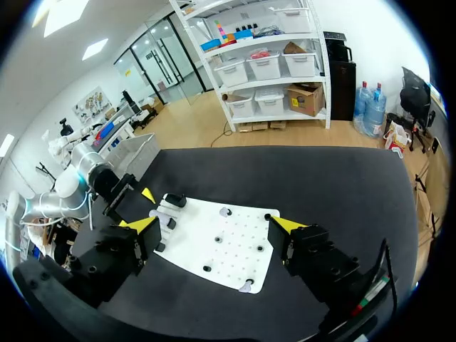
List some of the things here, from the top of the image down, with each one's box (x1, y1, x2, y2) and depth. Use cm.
1. white plastic storage bin: [247, 51, 281, 81]; 109.0 cm
2. white plastic storage bin: [282, 53, 316, 77]; 93.9 cm
3. white plastic storage bin: [214, 58, 248, 87]; 121.8 cm
4. white metal shelf: [219, 70, 326, 93]; 110.6 cm
5. brown cardboard box: [286, 83, 324, 116]; 115.1 cm
6. white plastic storage bin: [255, 88, 284, 116]; 137.2 cm
7. white plastic storage bin: [227, 91, 255, 118]; 159.0 cm
8. white metal shelf: [232, 106, 326, 124]; 141.1 cm
9. brown cardboard box: [270, 120, 286, 130]; 154.3 cm
10. brown cardboard box: [252, 121, 269, 130]; 164.4 cm
11. brown cardboard box: [237, 123, 253, 133]; 177.3 cm
12. gray plastic basket: [105, 133, 160, 181]; 68.8 cm
13. white perforated board: [155, 197, 279, 294]; 24.8 cm

